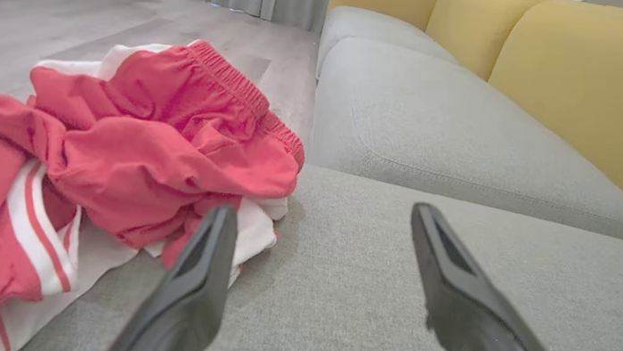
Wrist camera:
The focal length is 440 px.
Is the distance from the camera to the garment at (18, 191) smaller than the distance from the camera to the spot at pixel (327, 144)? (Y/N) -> Y
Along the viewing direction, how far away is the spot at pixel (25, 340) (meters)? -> It's 0.201 m away.
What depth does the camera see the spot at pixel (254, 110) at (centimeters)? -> 31.7 cm or so.
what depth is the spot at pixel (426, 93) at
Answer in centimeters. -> The spot at pixel (426, 93) sits about 98.8 cm away.
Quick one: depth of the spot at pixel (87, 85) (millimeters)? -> That's 304 mm.
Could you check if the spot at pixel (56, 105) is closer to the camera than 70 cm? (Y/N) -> Y
